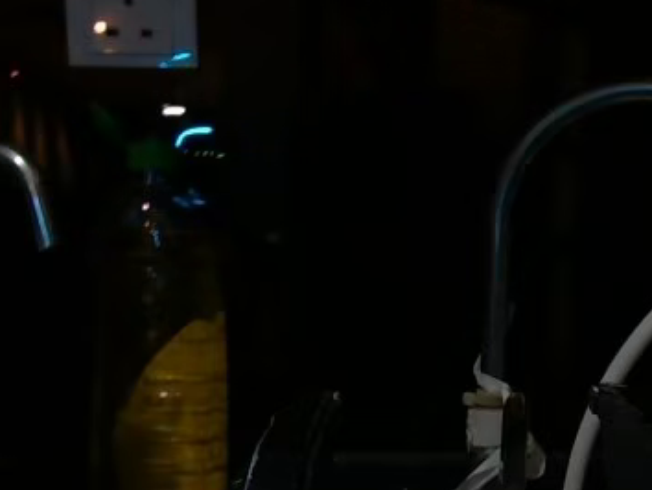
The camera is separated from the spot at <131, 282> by 0.44 metres.
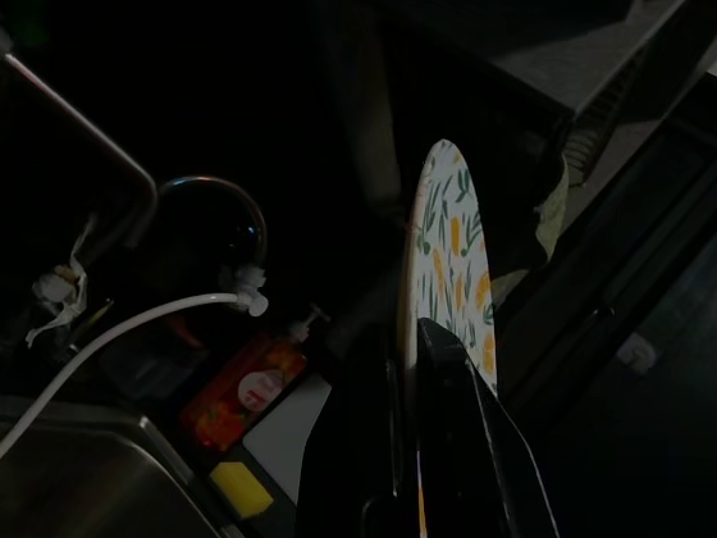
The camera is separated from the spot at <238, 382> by 0.75 metres.
